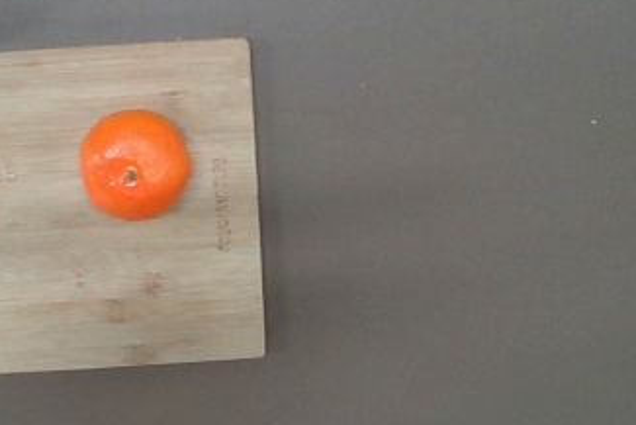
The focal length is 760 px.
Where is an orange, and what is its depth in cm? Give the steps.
Location: (136, 159)
Edge pixels: (81, 165), (190, 165)
Span in the image = 190 - 81 = 109 px
True span ≈ 7.2 cm
Depth = focal length * true span / span in the image = 760 * 7.2 / 109 = 50.2 cm
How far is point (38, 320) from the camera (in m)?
0.57
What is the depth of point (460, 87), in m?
0.55
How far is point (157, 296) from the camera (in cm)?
56.5
